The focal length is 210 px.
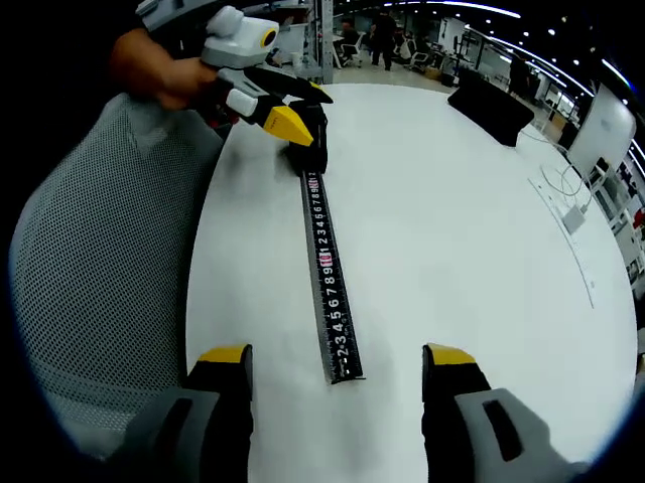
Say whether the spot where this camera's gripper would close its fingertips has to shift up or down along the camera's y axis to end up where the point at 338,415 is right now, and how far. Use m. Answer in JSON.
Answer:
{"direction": "down", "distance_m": 0.068}

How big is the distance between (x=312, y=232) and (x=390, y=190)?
11.2 centimetres

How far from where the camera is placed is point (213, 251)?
20.5 centimetres

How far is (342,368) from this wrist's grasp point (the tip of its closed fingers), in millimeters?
27

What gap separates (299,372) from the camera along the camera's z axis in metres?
0.15

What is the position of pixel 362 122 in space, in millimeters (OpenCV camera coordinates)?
(57, -225, 337)

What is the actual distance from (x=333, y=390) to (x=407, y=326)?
0.08 m

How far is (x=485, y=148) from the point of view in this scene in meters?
0.32

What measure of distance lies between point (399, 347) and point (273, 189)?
0.22 metres

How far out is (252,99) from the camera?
0.493 feet

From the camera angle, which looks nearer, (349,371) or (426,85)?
(349,371)

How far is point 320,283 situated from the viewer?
17.0 centimetres

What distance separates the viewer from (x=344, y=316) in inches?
6.17

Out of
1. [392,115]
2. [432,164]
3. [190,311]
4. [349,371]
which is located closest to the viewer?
[349,371]

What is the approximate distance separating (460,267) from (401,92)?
53.2cm

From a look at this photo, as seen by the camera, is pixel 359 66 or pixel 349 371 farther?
pixel 359 66

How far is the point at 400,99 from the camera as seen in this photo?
1.381 ft

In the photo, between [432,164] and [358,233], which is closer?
[358,233]

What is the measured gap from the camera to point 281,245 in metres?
0.21

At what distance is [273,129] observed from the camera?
170 mm

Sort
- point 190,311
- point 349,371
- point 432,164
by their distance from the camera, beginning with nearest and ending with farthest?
1. point 349,371
2. point 190,311
3. point 432,164

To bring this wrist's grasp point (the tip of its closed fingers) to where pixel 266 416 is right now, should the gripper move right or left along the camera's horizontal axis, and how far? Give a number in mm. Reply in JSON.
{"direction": "left", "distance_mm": 55}

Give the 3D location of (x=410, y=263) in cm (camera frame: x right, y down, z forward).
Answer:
(7.6, 1.6, 19.3)

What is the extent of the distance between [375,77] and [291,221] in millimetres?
3860

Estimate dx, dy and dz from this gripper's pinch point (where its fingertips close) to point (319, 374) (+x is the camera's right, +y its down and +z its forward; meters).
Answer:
(-0.012, 0.038, 0.019)

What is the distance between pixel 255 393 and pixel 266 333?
5.4 centimetres

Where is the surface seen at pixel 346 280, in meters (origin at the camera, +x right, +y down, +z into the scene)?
(0.014, 0.029, 0.186)
